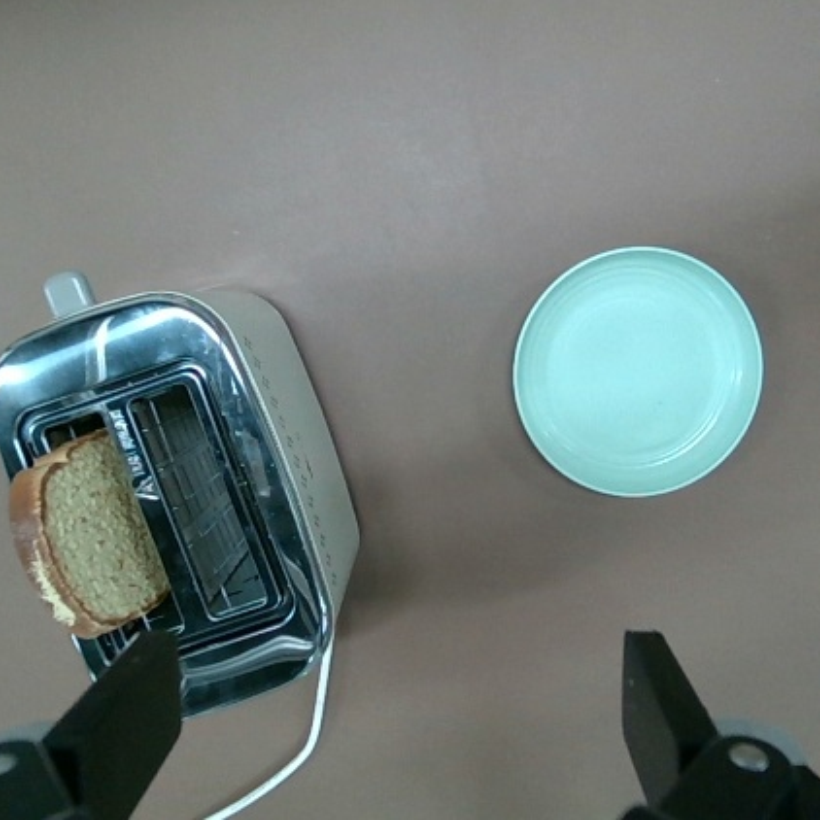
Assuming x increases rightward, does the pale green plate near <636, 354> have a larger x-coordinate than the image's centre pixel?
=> yes
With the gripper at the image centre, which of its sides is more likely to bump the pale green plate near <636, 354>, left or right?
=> right
